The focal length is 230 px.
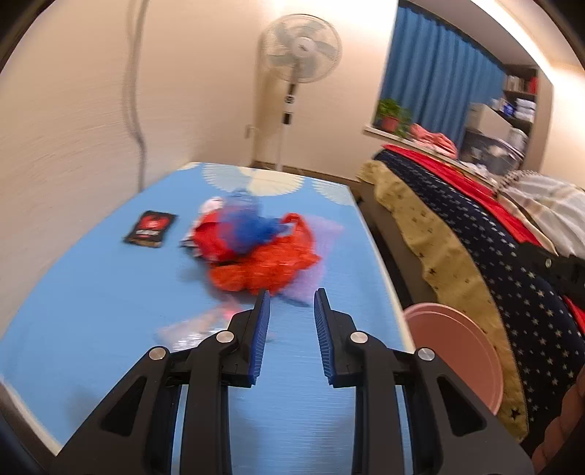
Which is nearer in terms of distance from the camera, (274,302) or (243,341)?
(243,341)

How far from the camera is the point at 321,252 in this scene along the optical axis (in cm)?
31.1

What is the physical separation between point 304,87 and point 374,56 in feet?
1.845

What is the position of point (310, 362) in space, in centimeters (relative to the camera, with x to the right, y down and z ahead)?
(1.6, 11.5, 18.9)

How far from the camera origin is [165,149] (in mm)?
435

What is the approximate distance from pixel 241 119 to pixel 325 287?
1.036 meters

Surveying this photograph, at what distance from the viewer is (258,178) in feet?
1.784

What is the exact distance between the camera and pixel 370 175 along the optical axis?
1.067 metres

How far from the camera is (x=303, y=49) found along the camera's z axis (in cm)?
85.0

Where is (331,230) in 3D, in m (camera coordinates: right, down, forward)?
(0.055, -0.012, 0.320)

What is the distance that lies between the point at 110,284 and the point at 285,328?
21.7 centimetres

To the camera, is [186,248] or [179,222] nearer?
[186,248]

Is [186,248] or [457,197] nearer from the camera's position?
[186,248]

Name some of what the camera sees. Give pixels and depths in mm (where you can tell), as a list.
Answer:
- blue net (245, 226)
- orange-red net bag (263, 263)
- black packet (150, 228): 301 mm
- blue table (91, 292)
- pale purple foam sheet (323, 252)
- clear wrapper (193, 329)

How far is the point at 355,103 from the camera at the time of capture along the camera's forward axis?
1.303 meters

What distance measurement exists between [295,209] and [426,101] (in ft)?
7.508

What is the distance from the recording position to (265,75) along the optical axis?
1.202 meters

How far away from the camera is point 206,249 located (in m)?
0.262
